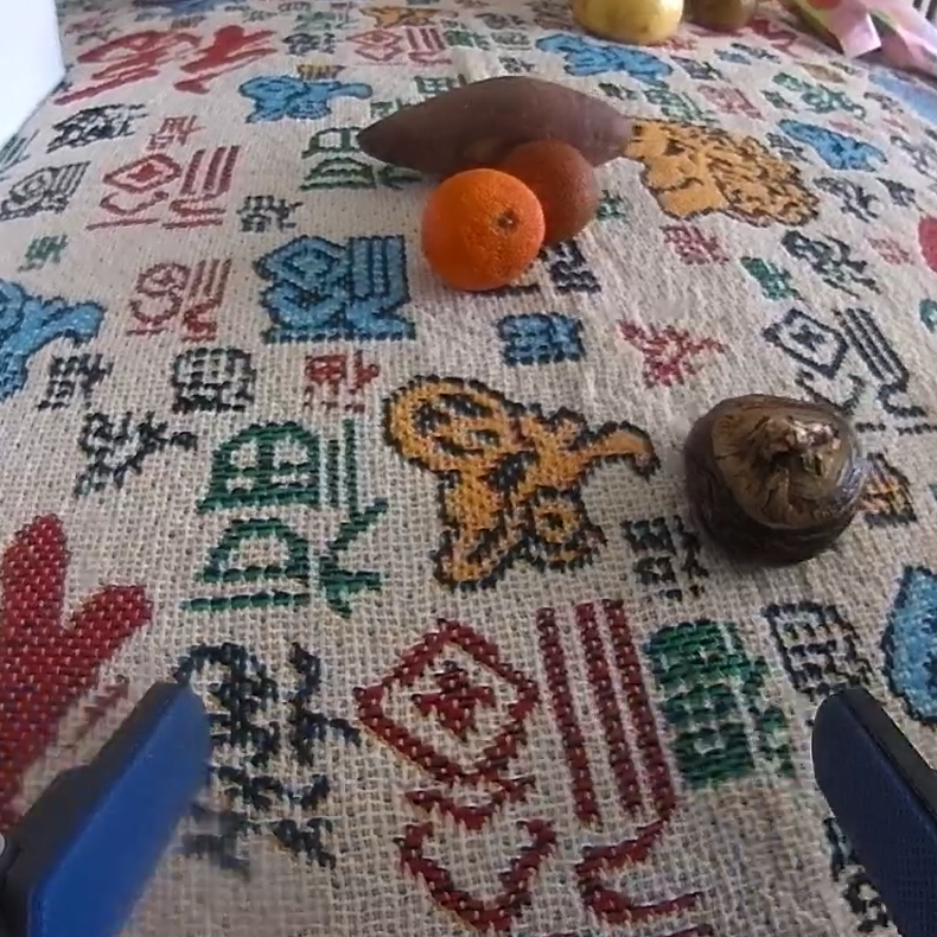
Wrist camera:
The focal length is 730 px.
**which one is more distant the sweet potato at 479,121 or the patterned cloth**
the sweet potato

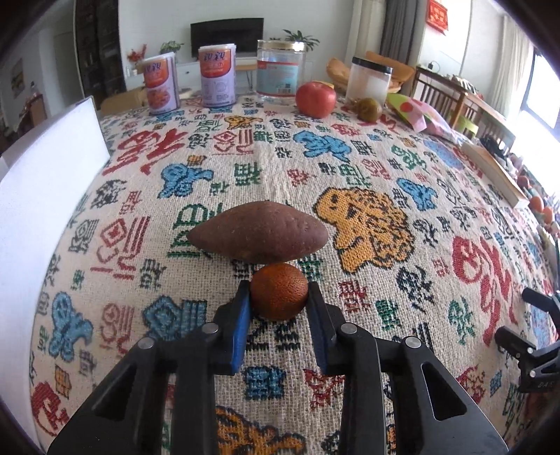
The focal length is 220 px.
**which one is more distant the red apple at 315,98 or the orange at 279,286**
the red apple

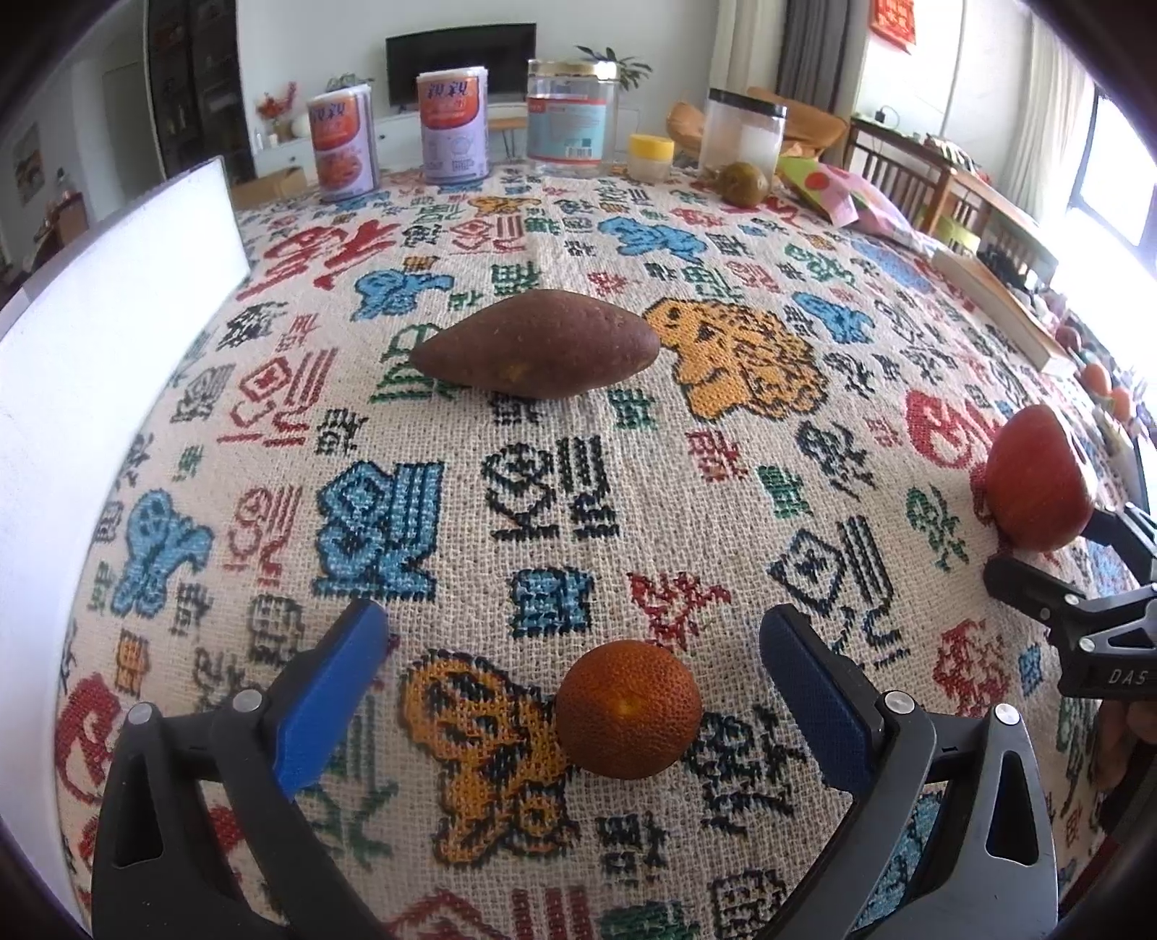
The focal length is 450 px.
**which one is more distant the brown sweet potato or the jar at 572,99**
the jar

